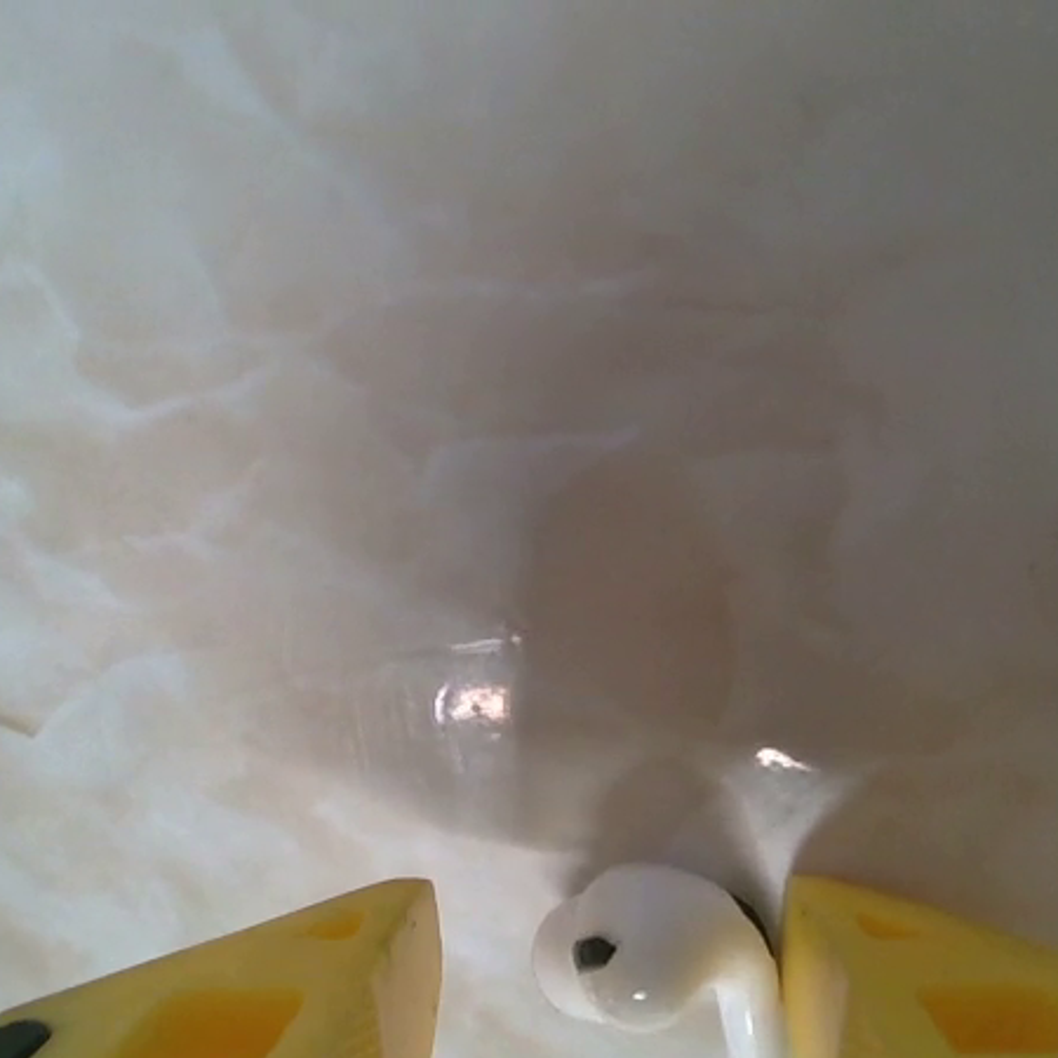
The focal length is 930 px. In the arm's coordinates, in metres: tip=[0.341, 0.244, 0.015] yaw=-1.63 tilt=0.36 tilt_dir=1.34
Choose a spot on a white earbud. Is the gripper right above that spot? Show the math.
White earbud: at (654, 939)
Where the gripper would land: (610, 923)
Gap right in the image: about 0.006 m
Gap up in the image: about 0.003 m
Image right, in the arm's axes = (cos(yaw), sin(yaw)) = (cos(-1.63), sin(-1.63)) = (-0.059, -0.998)
Image up, in the arm's axes = (-sin(yaw), cos(yaw)) = (0.998, -0.059)
Move = gap right * image right + gap up * image up = 0.006 * (-0.059, -0.998) + 0.003 * (0.998, -0.059) = (0.003, -0.006) m
Target = tip + move = (0.341, 0.244) + (0.003, -0.006) = (0.344, 0.238) m
Length of the move = sqrt(0.003^2 + (-0.006)^2) = 0.007 m
Lined up (within 0.02 m)? 0.007 < 0.02, so yes
